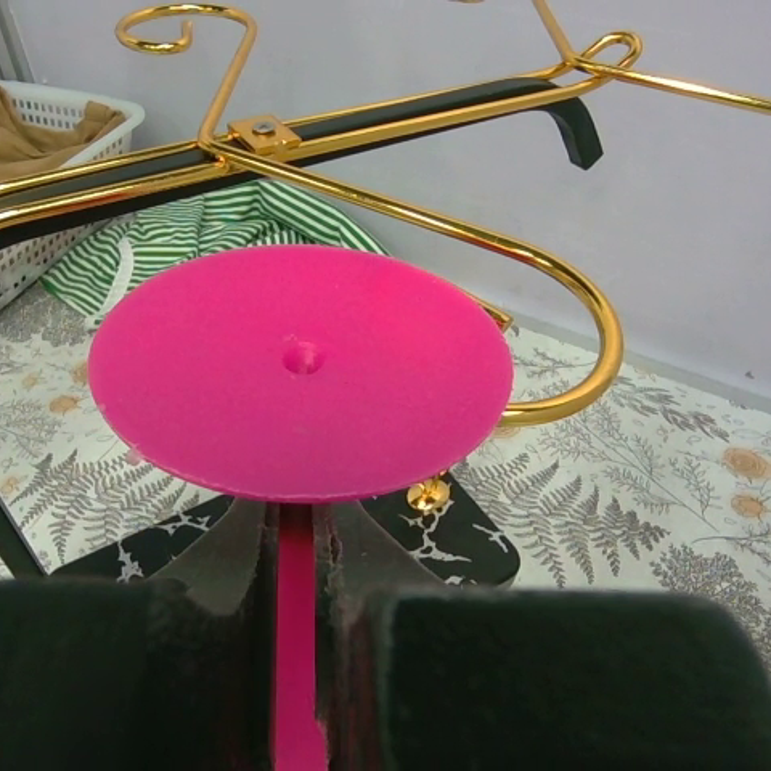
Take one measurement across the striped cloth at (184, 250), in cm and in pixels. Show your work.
Physical span ≈ 29.3 cm
Edge pixels: (44, 285), (341, 212)
Span in pixels = sqrt((341 - 44)^2 + (285 - 212)^2) = 306 px
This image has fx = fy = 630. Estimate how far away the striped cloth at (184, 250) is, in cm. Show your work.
Depth = focal length * physical span / span in pixels = 630 * 29.3 / 306 = 60.3 cm
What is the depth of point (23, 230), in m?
0.169
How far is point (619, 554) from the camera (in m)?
0.396
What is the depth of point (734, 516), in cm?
41.4
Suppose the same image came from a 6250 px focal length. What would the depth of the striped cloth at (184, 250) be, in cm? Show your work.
Depth = focal length * physical span / span in pixels = 6250 * 29.3 / 306 = 598.4 cm
